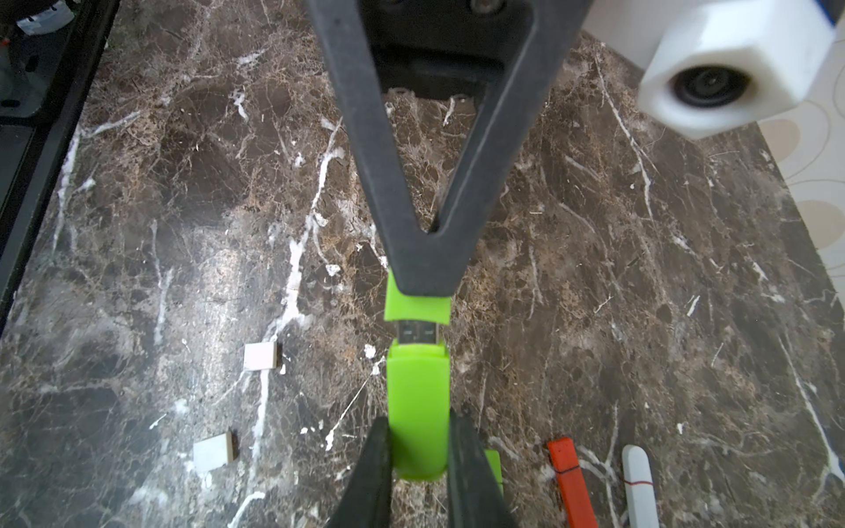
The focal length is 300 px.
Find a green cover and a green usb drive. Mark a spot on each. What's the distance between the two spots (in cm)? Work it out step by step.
Green cover: at (416, 309), depth ≈ 8.1 cm
Green usb drive: at (416, 401), depth ≈ 8.9 cm
Difference in the image plane ≈ 2.7 cm
Depth difference = 8.9 − 8.1 = 0.8 cm
Total distance = √(difference in the image plane² + depth difference²) = √(2.7² + 0.8²) = 2.8 cm
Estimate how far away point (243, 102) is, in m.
0.252
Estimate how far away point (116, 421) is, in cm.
17.5
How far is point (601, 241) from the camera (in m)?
0.276
